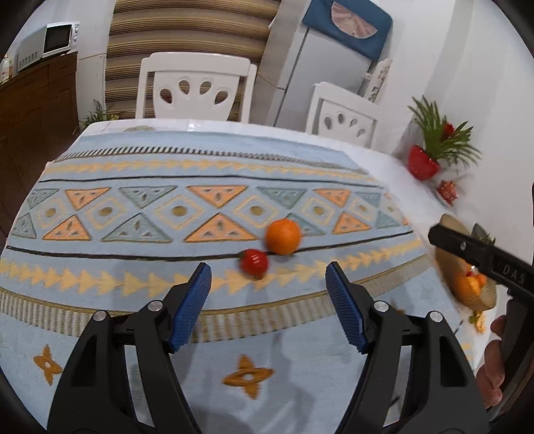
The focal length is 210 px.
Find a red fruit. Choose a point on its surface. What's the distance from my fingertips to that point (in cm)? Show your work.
Where the fingertips would meet: at (266, 267), depth ≈ 13.1 cm
Red fruit: at (253, 262), depth ≈ 19.8 cm
Forward = object depth − fingertip depth = 19.8 − 13.1 = 6.7 cm
Right of the fingertips ≈ -1.3 cm
Down from the fingertips ≈ 1.3 cm
Total distance = √(forward² + right² + down²) = √(6.7² + (-1.3)² + 1.3²) = 6.9 cm
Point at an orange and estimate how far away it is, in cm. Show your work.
Pixel: (282, 235)
Edges: (276, 253), (289, 219)
Span in the image = √((289 − 276)² + (253 − 219)²) = 36 px
Real span ≈ 4.0 cm
Depth = focal length × real span ÷ span in the image = 210 × 4.0 ÷ 36 = 23.3 cm
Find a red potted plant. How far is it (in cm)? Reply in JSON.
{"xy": [421, 163], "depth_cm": 62.8}
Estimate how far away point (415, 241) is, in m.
0.336
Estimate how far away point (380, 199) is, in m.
0.395
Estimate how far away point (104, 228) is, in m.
0.183
